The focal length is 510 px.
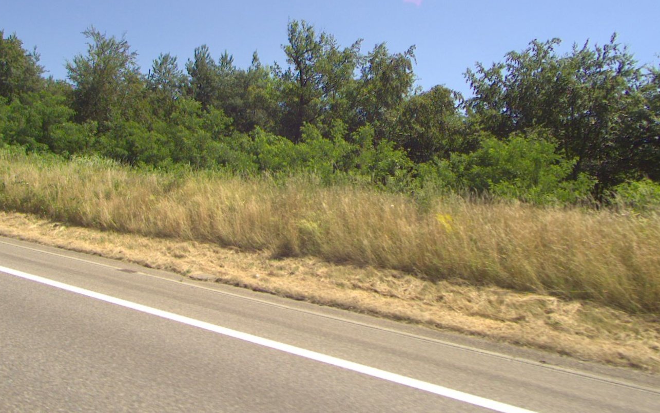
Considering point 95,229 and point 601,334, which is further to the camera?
point 95,229

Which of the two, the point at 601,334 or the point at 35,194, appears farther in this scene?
the point at 35,194

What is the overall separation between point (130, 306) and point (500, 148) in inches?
864

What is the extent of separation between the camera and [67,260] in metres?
12.0

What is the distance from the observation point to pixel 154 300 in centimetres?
827

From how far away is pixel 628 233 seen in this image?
11284mm

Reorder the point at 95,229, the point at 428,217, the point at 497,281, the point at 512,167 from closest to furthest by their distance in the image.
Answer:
1. the point at 497,281
2. the point at 428,217
3. the point at 95,229
4. the point at 512,167

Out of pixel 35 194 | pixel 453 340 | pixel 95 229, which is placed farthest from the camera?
pixel 35 194

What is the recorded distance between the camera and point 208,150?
30533 millimetres

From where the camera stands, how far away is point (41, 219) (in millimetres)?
17687

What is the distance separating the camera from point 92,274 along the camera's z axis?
10.3 metres

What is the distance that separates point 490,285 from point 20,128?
4119 cm

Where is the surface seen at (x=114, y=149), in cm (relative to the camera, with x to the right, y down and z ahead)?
(-1663, -420, 3778)

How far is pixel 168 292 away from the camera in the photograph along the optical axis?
371 inches

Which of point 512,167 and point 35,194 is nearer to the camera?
point 35,194

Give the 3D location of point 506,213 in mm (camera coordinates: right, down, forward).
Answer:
(4186, 179, 12586)

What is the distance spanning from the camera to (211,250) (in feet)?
45.4

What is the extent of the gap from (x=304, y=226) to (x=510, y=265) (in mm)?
5169

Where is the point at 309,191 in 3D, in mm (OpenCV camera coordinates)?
(-632, -438, 15189)

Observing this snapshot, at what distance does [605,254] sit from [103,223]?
47.2 feet

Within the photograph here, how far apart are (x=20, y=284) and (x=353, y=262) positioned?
7185 millimetres

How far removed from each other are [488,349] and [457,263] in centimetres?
338

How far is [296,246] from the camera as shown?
43.4ft
